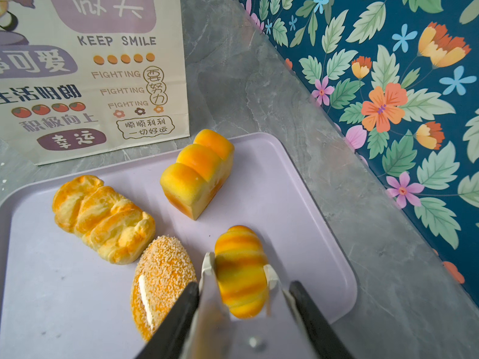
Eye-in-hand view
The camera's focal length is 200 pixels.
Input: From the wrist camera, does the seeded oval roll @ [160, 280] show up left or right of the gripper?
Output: The seeded oval roll @ [160, 280]? left.
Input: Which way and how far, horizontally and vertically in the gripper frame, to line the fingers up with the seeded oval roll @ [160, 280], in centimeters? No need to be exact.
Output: The sideways and vertical offset from the gripper's axis to the seeded oval roll @ [160, 280] is 7 centimeters left and 8 centimeters down.
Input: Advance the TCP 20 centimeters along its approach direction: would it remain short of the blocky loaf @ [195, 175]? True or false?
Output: false
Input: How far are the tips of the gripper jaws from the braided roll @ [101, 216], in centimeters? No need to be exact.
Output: I estimate 19 centimeters.
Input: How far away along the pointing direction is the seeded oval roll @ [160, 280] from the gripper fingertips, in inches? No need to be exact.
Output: The seeded oval roll @ [160, 280] is 3 inches ahead.
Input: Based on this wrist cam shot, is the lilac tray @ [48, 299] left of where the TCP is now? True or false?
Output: true
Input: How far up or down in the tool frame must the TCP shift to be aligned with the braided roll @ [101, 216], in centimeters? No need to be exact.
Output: The gripper's vertical error to the braided roll @ [101, 216], expressed in its own frame, is 5 centimeters down.
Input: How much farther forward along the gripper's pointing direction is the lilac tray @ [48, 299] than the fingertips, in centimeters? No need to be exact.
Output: Close to 7 centimeters.
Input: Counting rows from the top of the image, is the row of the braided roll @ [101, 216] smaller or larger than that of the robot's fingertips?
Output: The row number is smaller for the braided roll @ [101, 216].
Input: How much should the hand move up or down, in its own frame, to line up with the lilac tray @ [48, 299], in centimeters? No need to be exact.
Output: The gripper's vertical error to the lilac tray @ [48, 299], expressed in its own frame, is 11 centimeters down.
